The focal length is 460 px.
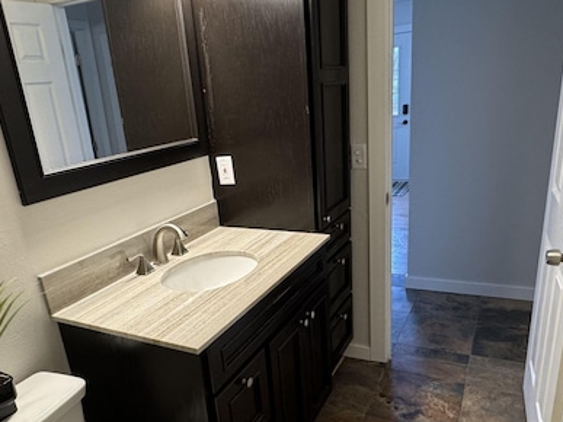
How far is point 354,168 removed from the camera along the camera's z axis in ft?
7.12

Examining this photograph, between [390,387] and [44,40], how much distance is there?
197cm

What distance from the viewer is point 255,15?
5.77ft

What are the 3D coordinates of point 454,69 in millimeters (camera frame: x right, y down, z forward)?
(1009, -814, 2831)

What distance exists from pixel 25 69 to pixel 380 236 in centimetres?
157

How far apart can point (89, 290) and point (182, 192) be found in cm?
57

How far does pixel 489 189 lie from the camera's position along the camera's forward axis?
2.89m

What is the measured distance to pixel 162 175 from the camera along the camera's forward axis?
5.69 feet

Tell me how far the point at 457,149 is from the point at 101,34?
2.19 m

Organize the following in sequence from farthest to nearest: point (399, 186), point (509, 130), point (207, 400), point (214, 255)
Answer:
1. point (399, 186)
2. point (509, 130)
3. point (214, 255)
4. point (207, 400)

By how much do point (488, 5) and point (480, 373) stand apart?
199cm

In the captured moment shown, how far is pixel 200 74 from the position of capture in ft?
6.19

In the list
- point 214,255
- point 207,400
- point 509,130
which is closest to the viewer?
point 207,400

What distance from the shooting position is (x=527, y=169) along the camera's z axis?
2.77m

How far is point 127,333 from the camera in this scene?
3.86 feet

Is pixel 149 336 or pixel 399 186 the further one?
pixel 399 186

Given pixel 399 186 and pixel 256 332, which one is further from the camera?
pixel 399 186

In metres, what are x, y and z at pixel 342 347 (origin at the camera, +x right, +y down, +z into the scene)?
(0.31, 0.70, 2.28)

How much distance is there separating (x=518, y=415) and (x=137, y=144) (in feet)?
6.28

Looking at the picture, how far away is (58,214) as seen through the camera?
1.35 metres

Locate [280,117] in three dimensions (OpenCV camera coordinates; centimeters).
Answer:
(-1, -35, 180)

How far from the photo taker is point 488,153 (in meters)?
2.85

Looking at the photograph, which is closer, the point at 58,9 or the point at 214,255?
the point at 58,9
